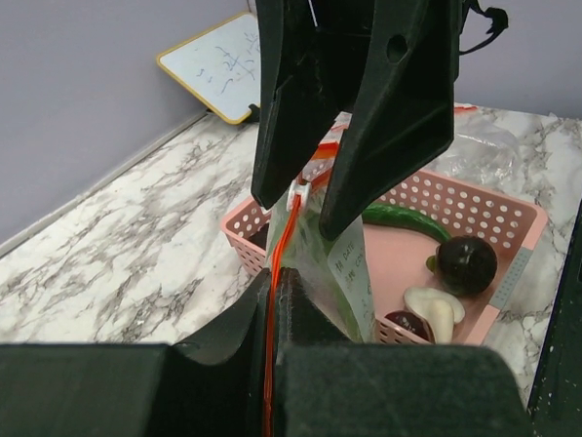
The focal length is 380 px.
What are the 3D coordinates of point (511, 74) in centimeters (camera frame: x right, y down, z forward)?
(39.3, -25.6, 67.7)

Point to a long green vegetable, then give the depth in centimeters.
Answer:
(407, 219), 48.8 centimeters

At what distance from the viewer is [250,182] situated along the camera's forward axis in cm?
63.5

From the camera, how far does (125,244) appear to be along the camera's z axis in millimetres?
572

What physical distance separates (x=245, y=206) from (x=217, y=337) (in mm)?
382

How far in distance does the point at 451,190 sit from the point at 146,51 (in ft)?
2.039

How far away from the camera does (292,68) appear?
6.90 inches

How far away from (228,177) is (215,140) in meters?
0.132

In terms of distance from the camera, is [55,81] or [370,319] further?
[55,81]

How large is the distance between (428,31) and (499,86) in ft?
2.204

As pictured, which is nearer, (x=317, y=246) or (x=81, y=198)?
(x=317, y=246)

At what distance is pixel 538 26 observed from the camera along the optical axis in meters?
0.614

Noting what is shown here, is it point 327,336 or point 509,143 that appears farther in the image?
point 509,143

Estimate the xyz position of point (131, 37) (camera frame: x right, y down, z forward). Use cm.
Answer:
(-29.3, -33.1, 70.7)

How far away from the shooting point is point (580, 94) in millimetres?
640

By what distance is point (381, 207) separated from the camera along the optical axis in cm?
49.9

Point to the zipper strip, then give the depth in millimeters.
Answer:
(271, 312), 102 millimeters

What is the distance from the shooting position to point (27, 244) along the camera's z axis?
1.996 feet

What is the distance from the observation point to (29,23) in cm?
57.8
